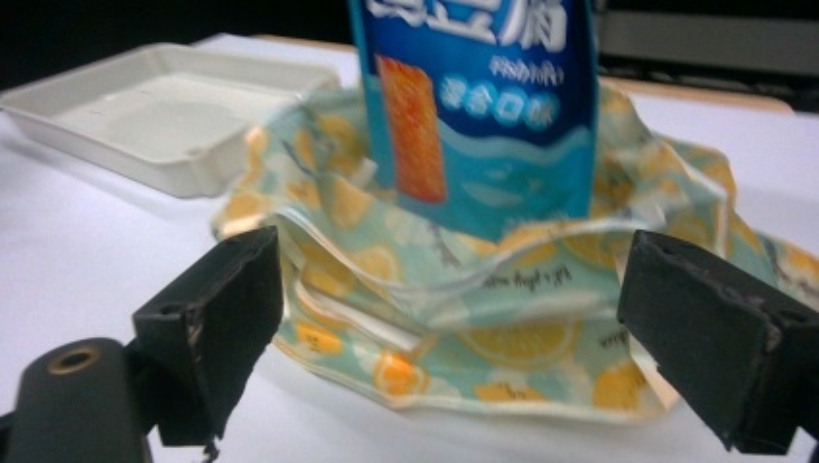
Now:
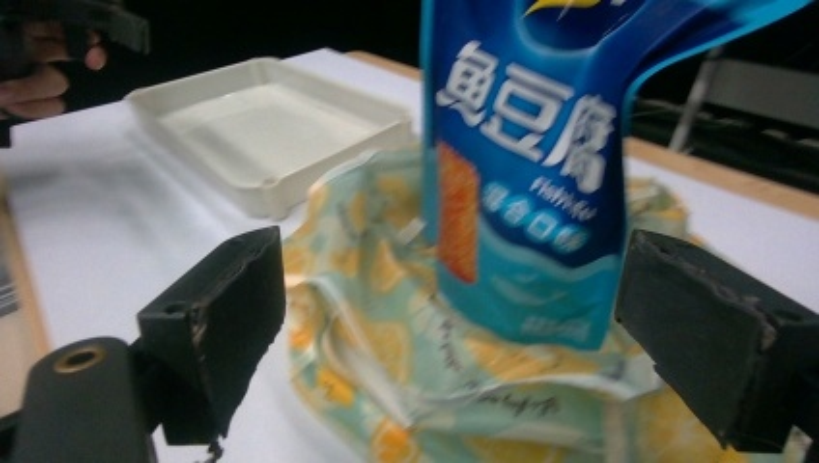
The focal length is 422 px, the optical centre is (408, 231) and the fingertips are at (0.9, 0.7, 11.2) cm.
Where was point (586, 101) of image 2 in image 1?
out of view
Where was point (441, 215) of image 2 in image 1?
[395, 140]
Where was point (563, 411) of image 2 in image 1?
[575, 279]
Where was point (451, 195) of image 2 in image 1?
[405, 112]
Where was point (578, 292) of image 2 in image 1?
[556, 175]
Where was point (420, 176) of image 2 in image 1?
[363, 114]
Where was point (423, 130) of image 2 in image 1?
[361, 56]
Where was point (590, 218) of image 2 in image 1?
[561, 83]
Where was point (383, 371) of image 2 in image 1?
[377, 278]
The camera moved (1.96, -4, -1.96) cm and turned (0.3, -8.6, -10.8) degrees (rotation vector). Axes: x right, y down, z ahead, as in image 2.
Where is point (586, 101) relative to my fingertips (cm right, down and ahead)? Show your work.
Match in image 1: out of view, so can't triangulate
Estimated depth ≈ 17.8 cm
Right of the camera = (x - centre x) * depth / focal length = (586 - 408) * 17.8 / 422 = 7.5 cm
Down from the camera = (y - centre y) * depth / focal length = (101 - 231) * 17.8 / 422 = -5.5 cm
Offset = (right, down, depth) - fingertips = (7.5, -5.5, 17.8) - (0.9, 0.7, 11.2) = (6.6, -6.2, 6.6) cm
Would the fingertips close on that exact spot? no
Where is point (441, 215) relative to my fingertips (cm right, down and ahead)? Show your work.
Match in image 1: (395, 140)
Lens distortion: small
Corrected for the turn = (395, 140) rotated by (-0.3, 8.6, 10.8) degrees = (475, 147)
Disparity in y = 147 - 215 = -68 px
Pixels from centre = 147 - 231 = -84 px
Depth = (focal length * move down - pixels from centre * move ahead) / disparity = (422 * (-4) - (-84) * (-1.96)) / (-68) = (-1688 - 164.64) / (-68) = -1852.64 / (-68) = 27.2 cm
Right of the camera = (x - centre x) * depth / focal length = (441 - 408) * 27.2 / 422 = 2.1 cm
Down from the camera = (y - centre y) * depth / focal length = (215 - 231) * 27.2 / 422 = -1.0 cm
Offset = (right, down, depth) - fingertips = (2.1, -1.0, 27.2) - (0.9, 0.7, 11.2) = (1.2, -1.7, 16.0) cm
Would the fingertips close on that exact spot? no
